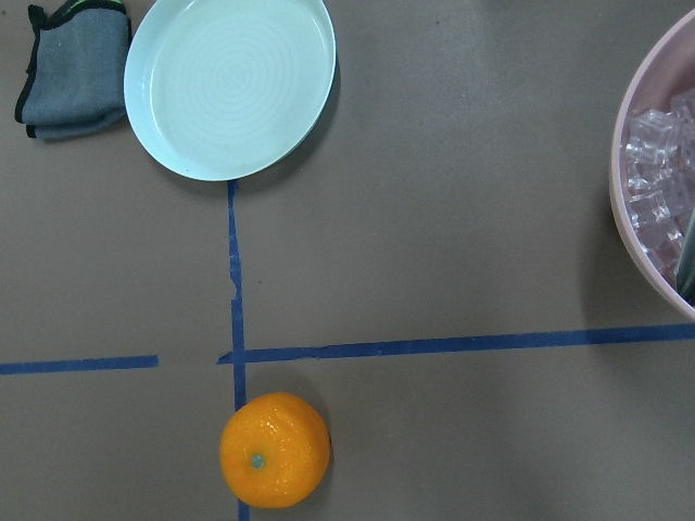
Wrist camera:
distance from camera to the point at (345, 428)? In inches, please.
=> 14.6 in
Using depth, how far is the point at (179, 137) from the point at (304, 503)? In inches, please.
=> 12.2 in
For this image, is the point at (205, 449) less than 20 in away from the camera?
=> yes
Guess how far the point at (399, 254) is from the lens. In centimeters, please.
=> 37.5 cm
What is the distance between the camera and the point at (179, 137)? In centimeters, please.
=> 42.6 cm
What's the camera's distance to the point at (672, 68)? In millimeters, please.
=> 279 mm
